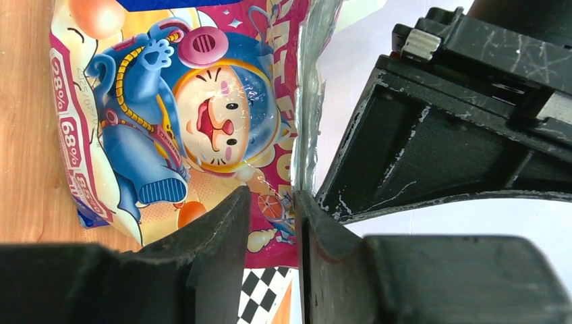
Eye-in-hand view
Q1. Quick one: depth of pixel (314, 75), in cm? Round it.
A1. 15

Q2. How far back from the lens is pixel (375, 35), in cm? Round it.
A2. 58

Q3. Figure out whether pixel (276, 152) or pixel (492, 125) is nearer the camera.
A3. pixel (492, 125)

Q4. Please determine whether pixel (134, 132) is closer to the camera than pixel (390, 135). (Y/N)
A4. N.

Q5. depth from camera for pixel (388, 164)
(in cm) Round it.
A5. 12

